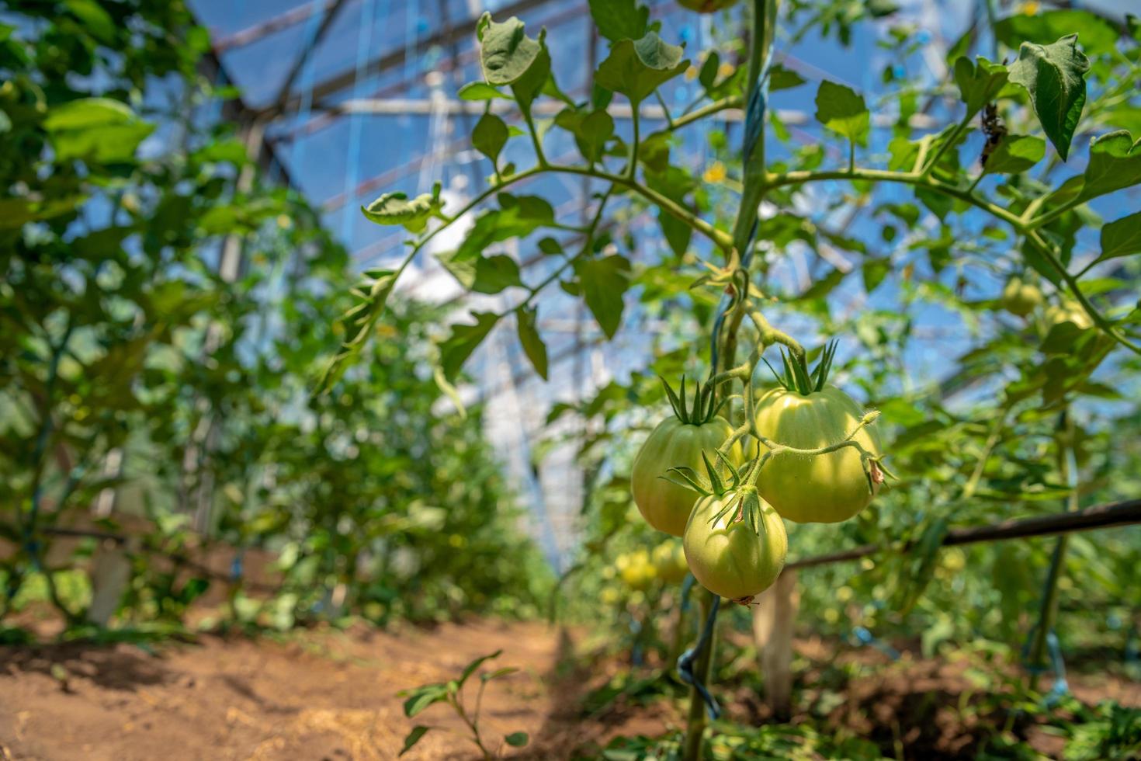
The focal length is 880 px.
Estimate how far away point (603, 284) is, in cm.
74.0
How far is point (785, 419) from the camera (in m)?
0.485
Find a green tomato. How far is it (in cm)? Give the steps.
Position in the image: (817, 473)
Edges: (800, 394), (830, 522)
Apparent span = √((830 − 800)² + (522 − 394)²) = 131 px
True span ≈ 7.2 cm
Depth = focal length × true span / apparent span = 880 × 7.2 / 131 = 48.4 cm
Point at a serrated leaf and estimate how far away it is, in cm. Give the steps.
Position in the image: (1053, 85)
Edges: (1046, 45), (1065, 158)
Apparent span = √((1065 − 1046)² + (158 − 45)²) = 115 px
True span ≈ 6.3 cm
Depth = focal length × true span / apparent span = 880 × 6.3 / 115 = 48.2 cm
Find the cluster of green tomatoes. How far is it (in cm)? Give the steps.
Position in the image: (759, 479)
Edges: (654, 527), (873, 418)
Apparent span = √((873 − 654)² + (527 − 418)²) = 245 px
True span ≈ 13.3 cm
Depth = focal length × true span / apparent span = 880 × 13.3 / 245 = 47.8 cm
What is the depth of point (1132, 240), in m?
0.594
